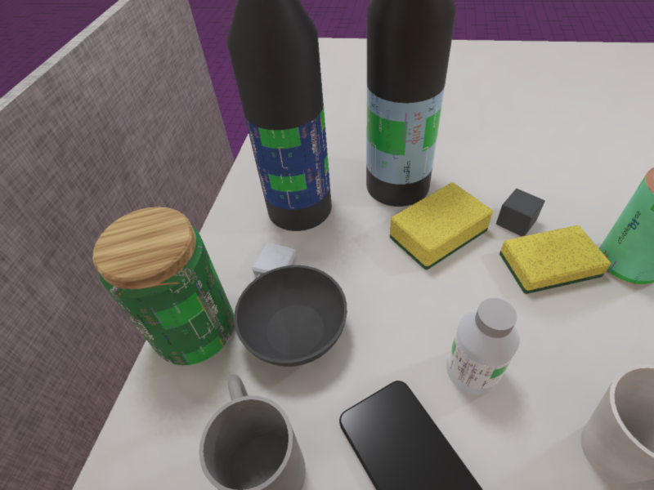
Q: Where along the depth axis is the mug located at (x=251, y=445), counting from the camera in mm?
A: 392 mm
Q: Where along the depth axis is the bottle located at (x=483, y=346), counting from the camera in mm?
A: 356 mm
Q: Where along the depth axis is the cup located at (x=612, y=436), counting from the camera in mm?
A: 317 mm
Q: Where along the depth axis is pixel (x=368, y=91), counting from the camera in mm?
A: 491 mm
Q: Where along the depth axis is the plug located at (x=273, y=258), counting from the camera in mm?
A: 518 mm
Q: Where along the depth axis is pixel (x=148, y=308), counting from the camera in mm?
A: 363 mm
